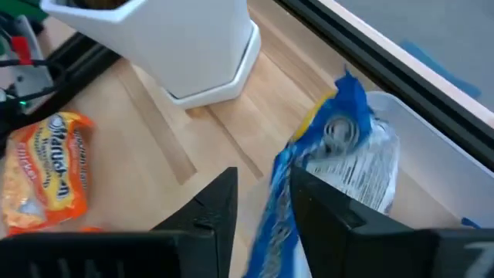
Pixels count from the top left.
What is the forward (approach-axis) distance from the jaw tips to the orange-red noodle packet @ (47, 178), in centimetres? 13.4 cm.
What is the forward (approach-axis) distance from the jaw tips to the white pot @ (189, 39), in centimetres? 9.6 cm.
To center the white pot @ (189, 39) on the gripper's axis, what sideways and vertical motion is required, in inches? Left: 2.0 in, up: 2.3 in.
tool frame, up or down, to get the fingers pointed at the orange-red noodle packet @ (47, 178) Down.
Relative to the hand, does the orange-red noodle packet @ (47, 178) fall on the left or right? Left.
